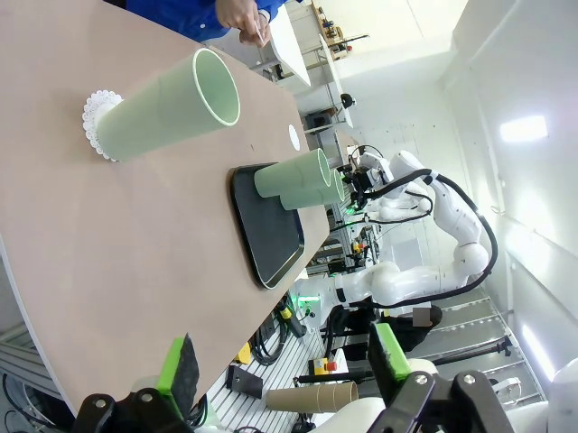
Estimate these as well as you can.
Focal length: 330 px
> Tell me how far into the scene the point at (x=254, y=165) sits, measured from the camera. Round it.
71 centimetres
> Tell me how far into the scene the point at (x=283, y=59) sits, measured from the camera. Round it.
131 centimetres
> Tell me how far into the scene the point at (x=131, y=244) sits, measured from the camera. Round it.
36 centimetres
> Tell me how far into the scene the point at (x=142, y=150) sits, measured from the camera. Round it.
35 centimetres
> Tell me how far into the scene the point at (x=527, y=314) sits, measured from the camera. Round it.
315 centimetres
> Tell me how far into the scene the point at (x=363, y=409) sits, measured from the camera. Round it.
44 centimetres
